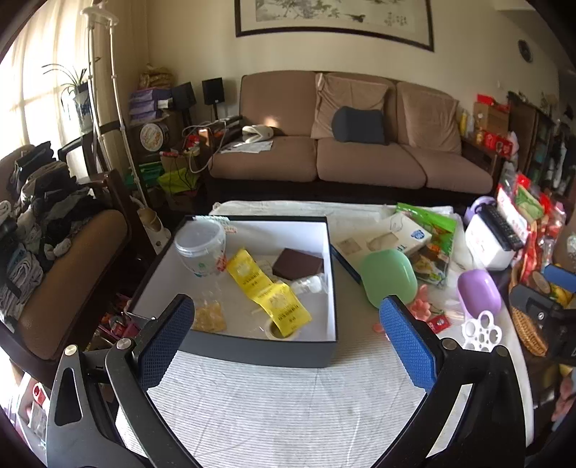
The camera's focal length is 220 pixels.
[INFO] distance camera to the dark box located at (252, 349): 27.8 centimetres
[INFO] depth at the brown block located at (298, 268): 47.6 centimetres
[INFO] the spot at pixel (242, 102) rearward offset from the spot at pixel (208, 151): 31.1 centimetres
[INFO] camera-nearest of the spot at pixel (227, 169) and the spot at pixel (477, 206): the spot at pixel (477, 206)
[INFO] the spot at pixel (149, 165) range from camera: 142.6 centimetres
